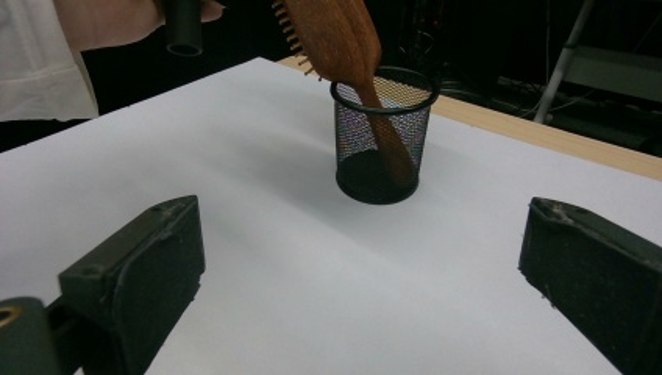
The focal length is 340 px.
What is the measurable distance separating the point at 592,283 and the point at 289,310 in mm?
198

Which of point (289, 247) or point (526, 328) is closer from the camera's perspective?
point (526, 328)

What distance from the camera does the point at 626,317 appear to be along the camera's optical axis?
2.43 inches

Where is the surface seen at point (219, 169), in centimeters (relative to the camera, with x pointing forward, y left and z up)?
(36.2, 11.8, 2.0)

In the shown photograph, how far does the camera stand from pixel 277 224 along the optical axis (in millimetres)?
299

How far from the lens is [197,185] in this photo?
13.51 inches

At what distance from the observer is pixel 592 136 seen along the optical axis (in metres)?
1.528

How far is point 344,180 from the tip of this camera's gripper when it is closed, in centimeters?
20.8

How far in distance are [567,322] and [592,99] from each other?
198.9 centimetres

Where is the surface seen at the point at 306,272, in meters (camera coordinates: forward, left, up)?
(0.260, 0.017, -0.065)

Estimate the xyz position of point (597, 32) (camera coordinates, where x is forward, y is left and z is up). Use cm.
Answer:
(159.8, -127.2, 74.1)

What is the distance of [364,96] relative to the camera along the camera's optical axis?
29.6cm

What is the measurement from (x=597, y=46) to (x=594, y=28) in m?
0.082

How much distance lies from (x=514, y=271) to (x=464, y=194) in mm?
89

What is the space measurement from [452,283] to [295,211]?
145 mm

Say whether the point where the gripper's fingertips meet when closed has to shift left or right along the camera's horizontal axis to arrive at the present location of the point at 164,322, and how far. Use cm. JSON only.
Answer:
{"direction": "left", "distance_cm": 4.2}

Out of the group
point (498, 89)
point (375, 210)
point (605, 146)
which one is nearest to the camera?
point (375, 210)

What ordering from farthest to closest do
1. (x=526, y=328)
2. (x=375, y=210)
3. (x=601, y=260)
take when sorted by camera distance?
(x=375, y=210), (x=526, y=328), (x=601, y=260)

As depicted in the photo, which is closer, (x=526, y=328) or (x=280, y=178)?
(x=526, y=328)

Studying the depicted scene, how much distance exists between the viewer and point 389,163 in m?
0.287

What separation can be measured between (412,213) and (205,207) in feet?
0.632

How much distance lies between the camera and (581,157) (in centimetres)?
39.7

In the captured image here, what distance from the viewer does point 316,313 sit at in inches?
9.20

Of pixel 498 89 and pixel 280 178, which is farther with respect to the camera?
pixel 498 89

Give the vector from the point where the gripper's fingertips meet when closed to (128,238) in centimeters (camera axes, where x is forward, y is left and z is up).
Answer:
(-4.9, 4.7, -0.1)

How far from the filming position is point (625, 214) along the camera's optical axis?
0.968 ft

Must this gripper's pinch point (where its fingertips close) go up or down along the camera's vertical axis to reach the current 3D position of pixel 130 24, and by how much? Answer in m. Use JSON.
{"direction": "up", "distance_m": 0.103}
